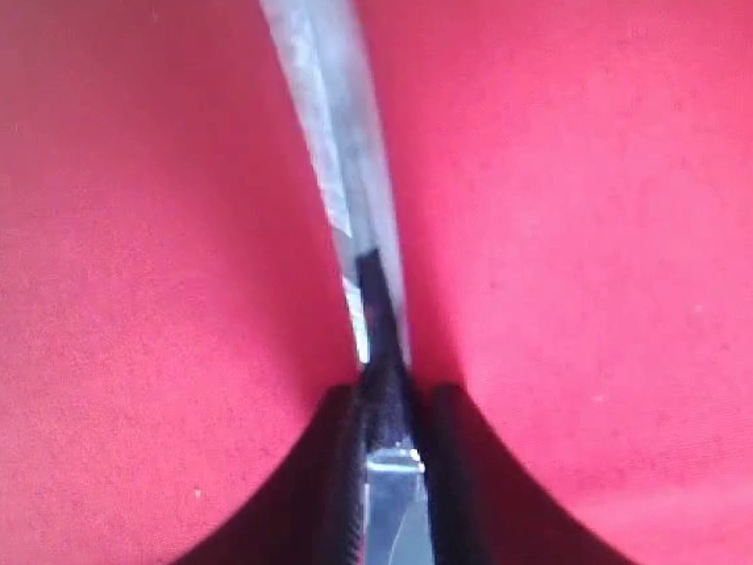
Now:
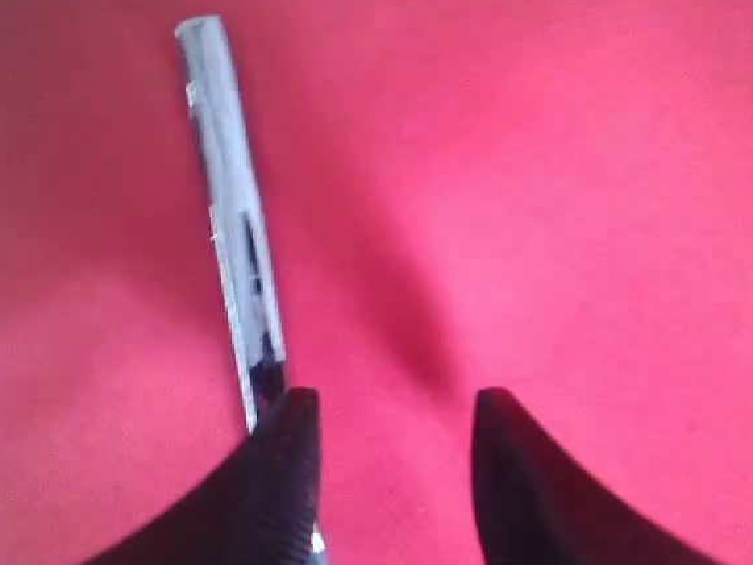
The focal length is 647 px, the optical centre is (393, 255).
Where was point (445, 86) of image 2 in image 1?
out of view
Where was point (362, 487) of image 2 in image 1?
[683, 53]
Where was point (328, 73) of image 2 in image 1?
out of view
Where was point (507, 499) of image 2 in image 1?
on the gripper
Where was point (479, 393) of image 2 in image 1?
on the gripper
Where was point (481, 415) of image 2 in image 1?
on the gripper
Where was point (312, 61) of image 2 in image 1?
out of view
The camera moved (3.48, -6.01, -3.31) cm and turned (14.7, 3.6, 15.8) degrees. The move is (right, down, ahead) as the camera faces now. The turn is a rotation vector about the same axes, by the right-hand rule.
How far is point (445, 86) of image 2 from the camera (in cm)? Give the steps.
Same point in image 1: out of view, so can't triangulate
Estimated depth ~ 12.9 cm
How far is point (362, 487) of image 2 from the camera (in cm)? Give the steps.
Same point in image 1: (683, 53)
Lens distortion: small
With the camera's turn undone = (683, 53) rotated by (-14.7, -3.6, -15.8) degrees = (583, 166)
Parallax in y = 166 - 487 = -321 px
Pixels from centre = 166 - 255 = -89 px
Depth = (focal length * move down - pixels from centre * move ahead) / parallax = (647 * (-6.01) - (-89) * (-3.31)) / (-321) = (-3888.47 - 294.59) / (-321) = -4183.06 / (-321) = 13.0 cm
